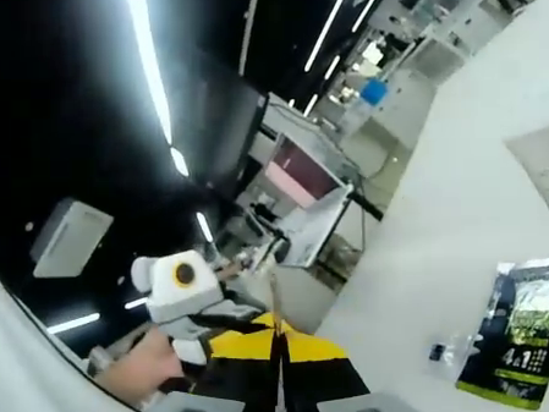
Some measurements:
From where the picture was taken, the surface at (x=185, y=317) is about 0.23 m away.
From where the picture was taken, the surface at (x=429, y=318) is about 0.29 m away.
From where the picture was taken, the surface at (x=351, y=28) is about 4.08 m away.
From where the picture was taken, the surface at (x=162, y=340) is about 0.23 m away.
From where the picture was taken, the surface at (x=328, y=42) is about 4.32 m away.
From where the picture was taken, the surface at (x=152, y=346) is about 0.25 m away.
